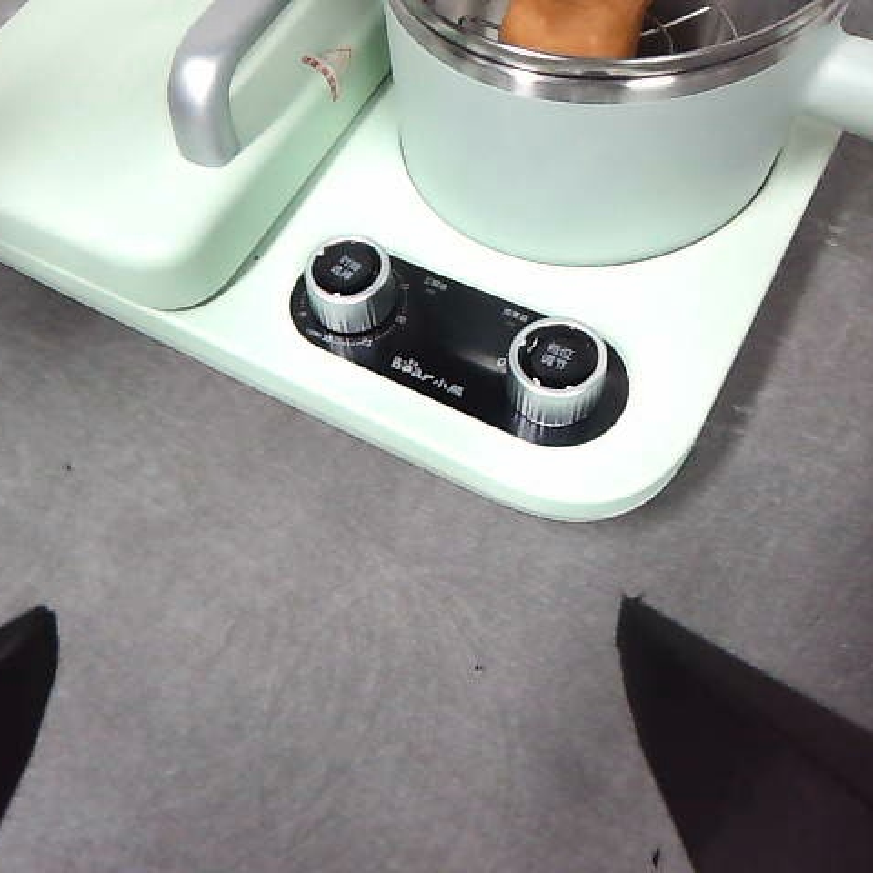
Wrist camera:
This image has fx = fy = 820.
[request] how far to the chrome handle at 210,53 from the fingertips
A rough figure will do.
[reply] Distance from the fingertips to the chrome handle at 210,53: 25 cm.
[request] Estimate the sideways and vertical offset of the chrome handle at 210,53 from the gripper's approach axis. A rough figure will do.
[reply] In the gripper's frame, pointing the fingers straight at the chrome handle at 210,53 calls for a shift of 5 cm to the left and 9 cm up.
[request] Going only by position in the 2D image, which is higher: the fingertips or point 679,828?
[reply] In the 2D image, the fingertips appear higher than point 679,828.
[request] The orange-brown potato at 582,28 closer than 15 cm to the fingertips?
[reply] nope
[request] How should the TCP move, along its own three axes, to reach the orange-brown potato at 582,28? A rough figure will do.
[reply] Go 8 cm to the right, 10 cm up and 20 cm forward.
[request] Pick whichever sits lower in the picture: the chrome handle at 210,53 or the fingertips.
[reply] The fingertips are lower in the picture.
